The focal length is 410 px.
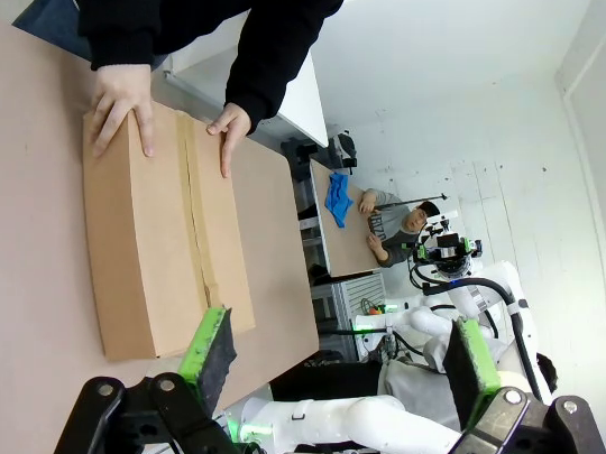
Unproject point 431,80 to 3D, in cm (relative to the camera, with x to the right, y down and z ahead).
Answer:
(91.7, -105.7, 269.8)

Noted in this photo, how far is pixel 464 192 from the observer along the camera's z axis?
9.780 ft

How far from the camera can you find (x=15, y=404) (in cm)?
34.6

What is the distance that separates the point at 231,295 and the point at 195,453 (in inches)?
22.53

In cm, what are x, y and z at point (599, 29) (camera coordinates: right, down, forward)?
(182.1, -122.2, 182.1)

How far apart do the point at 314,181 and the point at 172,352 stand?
4.983 feet

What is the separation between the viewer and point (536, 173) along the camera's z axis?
2.754 metres

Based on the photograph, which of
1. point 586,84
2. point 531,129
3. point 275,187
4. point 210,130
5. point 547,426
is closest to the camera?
point 547,426

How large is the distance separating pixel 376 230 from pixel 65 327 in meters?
2.230

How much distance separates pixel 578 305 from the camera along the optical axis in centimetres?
262.7

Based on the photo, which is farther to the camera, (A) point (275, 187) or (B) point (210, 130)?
(A) point (275, 187)

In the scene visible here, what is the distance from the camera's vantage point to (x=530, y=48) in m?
2.325

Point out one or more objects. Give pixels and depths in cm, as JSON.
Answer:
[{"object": "box", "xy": [154, 242], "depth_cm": 50.4}]

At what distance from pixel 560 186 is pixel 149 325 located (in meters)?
3.123

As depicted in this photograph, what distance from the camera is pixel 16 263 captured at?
399 millimetres

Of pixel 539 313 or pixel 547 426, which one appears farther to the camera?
pixel 539 313

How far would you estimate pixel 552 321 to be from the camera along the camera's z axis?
2708 millimetres

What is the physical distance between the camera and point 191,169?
0.608 metres
